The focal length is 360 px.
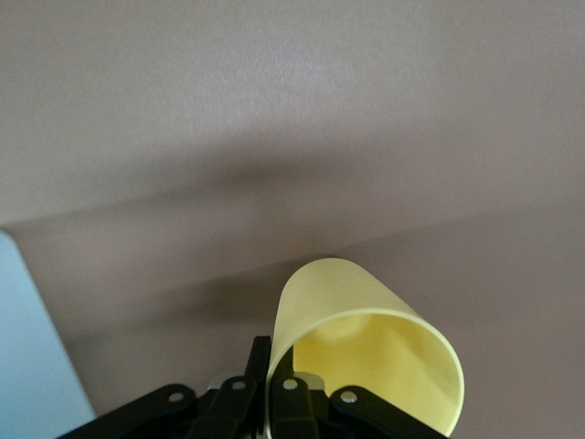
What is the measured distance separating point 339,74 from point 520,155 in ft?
0.38

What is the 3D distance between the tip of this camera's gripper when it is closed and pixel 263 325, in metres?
0.06

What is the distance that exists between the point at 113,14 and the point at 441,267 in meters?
0.23

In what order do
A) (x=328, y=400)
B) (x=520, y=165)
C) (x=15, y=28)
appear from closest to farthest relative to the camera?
(x=328, y=400) → (x=15, y=28) → (x=520, y=165)

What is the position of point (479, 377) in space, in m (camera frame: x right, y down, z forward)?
(0.127, 0.106, 0.243)

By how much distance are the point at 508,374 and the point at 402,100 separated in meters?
0.20

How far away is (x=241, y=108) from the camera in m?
0.19

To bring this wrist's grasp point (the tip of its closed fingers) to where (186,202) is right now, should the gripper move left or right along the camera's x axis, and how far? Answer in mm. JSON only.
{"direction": "left", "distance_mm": 50}

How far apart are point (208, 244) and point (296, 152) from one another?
0.07 metres

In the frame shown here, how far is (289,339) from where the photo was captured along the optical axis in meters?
0.13

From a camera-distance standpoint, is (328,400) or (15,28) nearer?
(328,400)

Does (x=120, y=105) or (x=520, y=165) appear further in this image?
(x=520, y=165)

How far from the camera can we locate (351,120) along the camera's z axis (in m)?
0.19

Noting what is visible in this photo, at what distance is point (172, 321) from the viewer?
0.22 meters

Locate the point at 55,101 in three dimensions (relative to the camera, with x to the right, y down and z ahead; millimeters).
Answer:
(-123, -62, 180)

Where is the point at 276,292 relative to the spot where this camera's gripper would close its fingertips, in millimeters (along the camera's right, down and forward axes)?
(-1, -21, 51)

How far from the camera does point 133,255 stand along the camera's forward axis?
0.667 feet

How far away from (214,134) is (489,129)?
15.4 centimetres

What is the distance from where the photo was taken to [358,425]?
0.325 ft

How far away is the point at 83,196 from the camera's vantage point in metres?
0.19

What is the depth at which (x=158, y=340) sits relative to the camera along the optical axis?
21.8 cm

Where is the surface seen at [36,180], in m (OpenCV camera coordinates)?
(-0.139, -0.023, 0.189)

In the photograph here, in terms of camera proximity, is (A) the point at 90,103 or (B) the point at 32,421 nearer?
(A) the point at 90,103

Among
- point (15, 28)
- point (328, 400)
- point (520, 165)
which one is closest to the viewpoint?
point (328, 400)

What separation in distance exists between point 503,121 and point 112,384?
28.4cm

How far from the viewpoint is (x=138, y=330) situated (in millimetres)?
215

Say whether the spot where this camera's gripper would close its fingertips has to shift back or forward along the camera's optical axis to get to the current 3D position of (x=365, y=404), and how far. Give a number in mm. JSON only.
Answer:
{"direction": "back", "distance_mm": 59}
